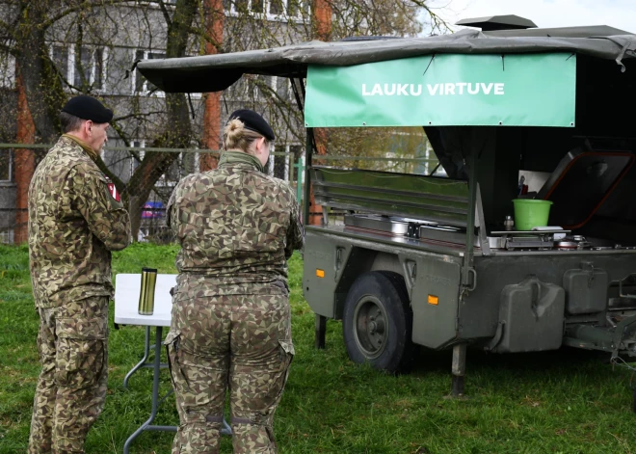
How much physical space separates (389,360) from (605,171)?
7.58 ft

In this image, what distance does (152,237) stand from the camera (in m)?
15.6

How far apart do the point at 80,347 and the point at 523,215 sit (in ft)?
11.5

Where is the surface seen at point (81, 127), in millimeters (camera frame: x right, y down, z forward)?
(-1156, -485, 4500)

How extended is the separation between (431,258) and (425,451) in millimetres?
1438

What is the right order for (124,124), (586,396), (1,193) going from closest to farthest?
(586,396)
(124,124)
(1,193)

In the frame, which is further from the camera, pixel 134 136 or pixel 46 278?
pixel 134 136

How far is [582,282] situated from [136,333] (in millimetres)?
3800

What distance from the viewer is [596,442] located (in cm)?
538

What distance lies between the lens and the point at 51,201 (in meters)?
4.34

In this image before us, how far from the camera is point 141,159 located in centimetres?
1644

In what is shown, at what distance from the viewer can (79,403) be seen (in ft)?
14.5

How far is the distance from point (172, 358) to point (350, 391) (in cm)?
256

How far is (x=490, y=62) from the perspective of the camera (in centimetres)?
523

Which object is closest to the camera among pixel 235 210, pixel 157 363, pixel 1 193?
pixel 235 210

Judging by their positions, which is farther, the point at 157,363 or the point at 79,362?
the point at 157,363

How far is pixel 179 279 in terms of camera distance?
4.02 meters

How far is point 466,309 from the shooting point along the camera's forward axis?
19.5 feet

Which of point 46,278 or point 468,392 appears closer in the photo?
point 46,278

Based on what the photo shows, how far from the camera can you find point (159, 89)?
302 inches

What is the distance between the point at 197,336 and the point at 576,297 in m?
3.29

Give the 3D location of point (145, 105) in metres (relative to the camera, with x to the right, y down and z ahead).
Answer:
(-3.42, -2.42, 18.31)

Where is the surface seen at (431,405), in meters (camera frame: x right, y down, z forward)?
(0.74, 1.17, 6.05)
